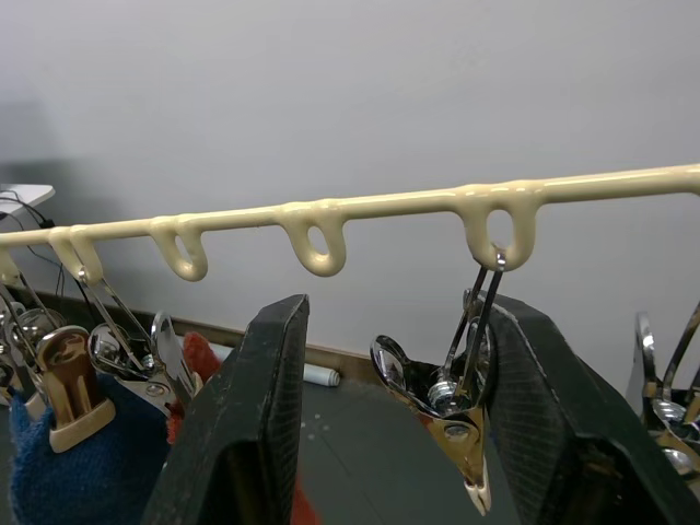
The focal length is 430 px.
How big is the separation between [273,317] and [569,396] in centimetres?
5.3

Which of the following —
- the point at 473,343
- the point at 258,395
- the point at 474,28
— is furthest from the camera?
the point at 474,28

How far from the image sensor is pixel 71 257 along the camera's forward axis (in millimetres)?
124

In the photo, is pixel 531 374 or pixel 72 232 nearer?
pixel 531 374

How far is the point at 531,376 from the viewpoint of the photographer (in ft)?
0.233

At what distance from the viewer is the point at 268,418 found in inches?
2.45

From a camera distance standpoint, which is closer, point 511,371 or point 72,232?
point 511,371

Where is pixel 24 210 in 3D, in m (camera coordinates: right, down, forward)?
(-0.668, -0.101, 0.855)

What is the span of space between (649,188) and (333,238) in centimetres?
7.0

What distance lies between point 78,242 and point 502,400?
0.122 metres

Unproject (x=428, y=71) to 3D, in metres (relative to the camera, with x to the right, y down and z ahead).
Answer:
(0.132, -0.319, 0.713)

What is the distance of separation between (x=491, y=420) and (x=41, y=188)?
1.091 meters

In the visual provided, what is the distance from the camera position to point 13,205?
0.859 m

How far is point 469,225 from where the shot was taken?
3.80 inches

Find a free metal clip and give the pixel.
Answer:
[455, 398]

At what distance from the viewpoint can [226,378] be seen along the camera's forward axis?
69mm

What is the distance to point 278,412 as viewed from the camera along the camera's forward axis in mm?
66

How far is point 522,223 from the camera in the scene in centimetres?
9.2
